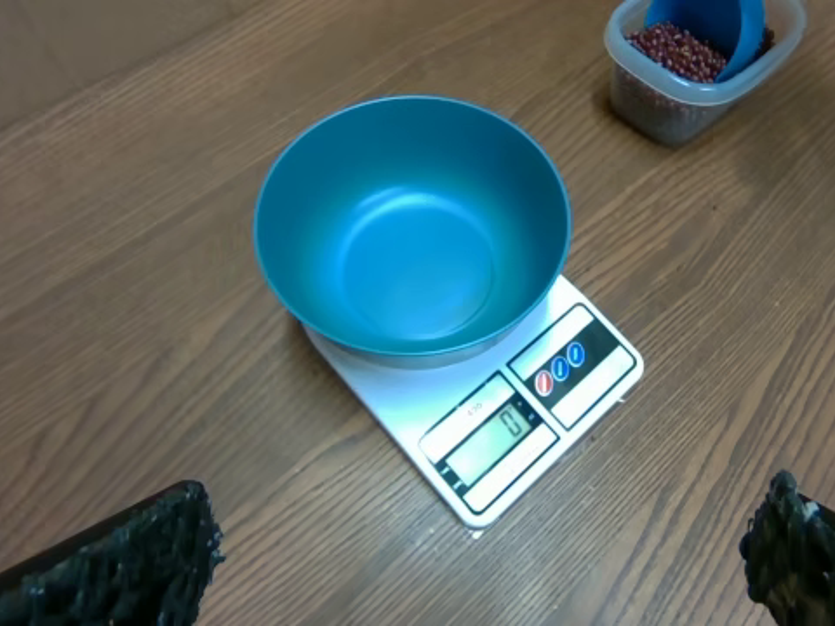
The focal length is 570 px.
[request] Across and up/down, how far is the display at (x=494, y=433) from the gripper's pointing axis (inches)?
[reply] right 0.1 inches / down 5.5 inches
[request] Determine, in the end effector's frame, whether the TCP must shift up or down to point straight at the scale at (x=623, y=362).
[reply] down
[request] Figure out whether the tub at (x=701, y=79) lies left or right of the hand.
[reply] right
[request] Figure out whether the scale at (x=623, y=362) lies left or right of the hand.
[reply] right
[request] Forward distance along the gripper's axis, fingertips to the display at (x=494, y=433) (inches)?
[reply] 7.8 inches
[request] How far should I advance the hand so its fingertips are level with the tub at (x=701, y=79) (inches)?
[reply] 15.8 inches
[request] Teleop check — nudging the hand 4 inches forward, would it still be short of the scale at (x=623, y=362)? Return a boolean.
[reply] true
